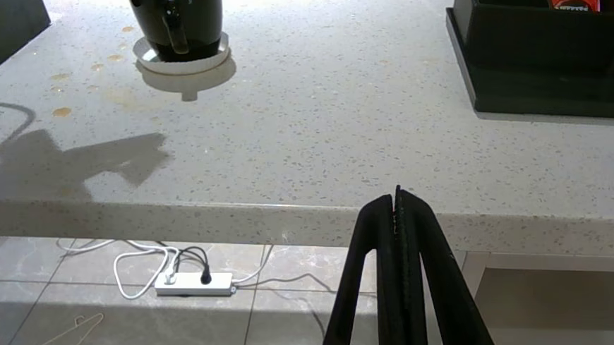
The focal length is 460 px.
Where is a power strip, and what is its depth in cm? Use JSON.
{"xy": [188, 286], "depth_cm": 129.8}
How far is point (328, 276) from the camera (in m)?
1.337
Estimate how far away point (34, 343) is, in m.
1.167
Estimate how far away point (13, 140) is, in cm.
36.0
